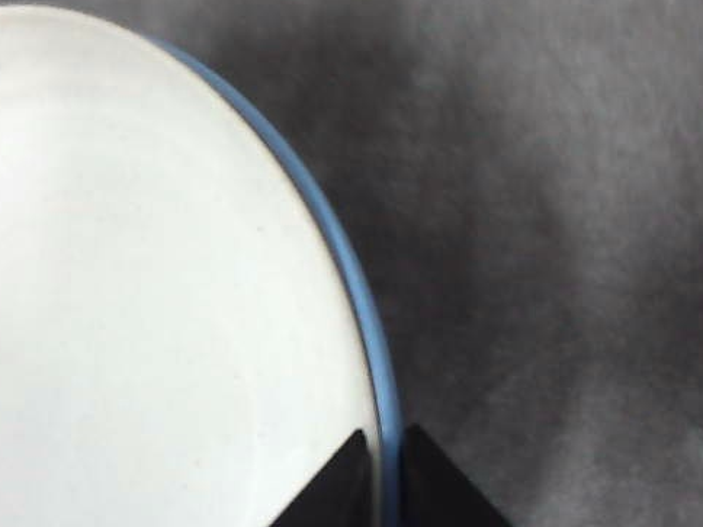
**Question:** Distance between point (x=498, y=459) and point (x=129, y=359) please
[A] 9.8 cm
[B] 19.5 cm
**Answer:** A

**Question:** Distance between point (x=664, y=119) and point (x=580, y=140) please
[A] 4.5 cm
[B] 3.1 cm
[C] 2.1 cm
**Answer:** C

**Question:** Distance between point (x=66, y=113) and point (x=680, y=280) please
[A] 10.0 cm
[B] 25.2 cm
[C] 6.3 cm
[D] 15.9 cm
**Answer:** D

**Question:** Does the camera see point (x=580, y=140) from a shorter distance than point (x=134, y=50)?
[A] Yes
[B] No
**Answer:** B

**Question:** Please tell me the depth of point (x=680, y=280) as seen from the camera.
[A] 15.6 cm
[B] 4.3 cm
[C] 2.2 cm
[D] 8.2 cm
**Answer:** A

